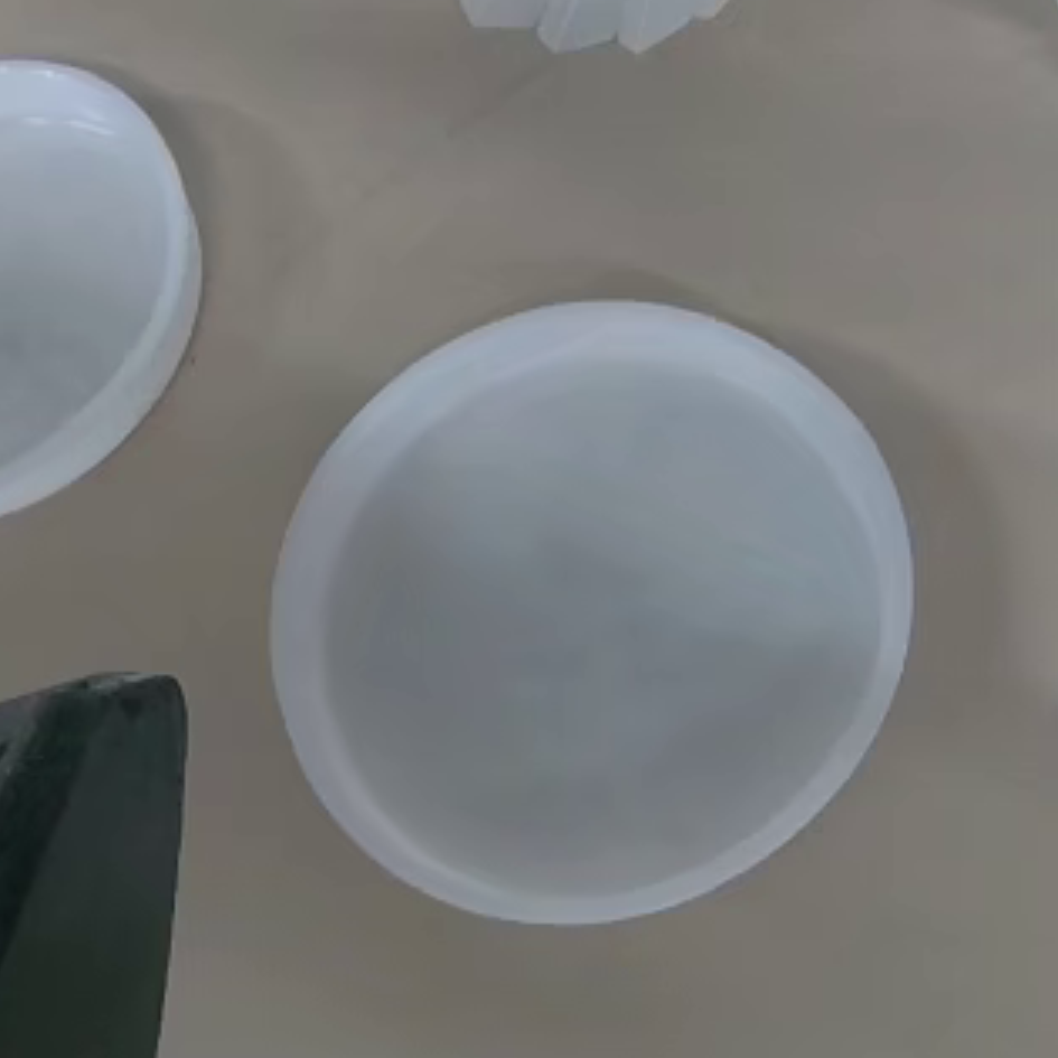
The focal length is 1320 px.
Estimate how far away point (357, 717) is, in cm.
12.9
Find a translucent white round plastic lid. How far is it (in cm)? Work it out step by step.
Pixel: (592, 616)
Opposite edges: (273, 612), (908, 612)
Size in pixels = 908 - 273 = 635 px
Physical size ≈ 6.2 cm
Depth = focal length · physical size / size in pixels = 1320 · 6.2 / 635 = 12.9 cm
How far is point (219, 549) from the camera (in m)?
0.143
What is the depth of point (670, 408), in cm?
13.1
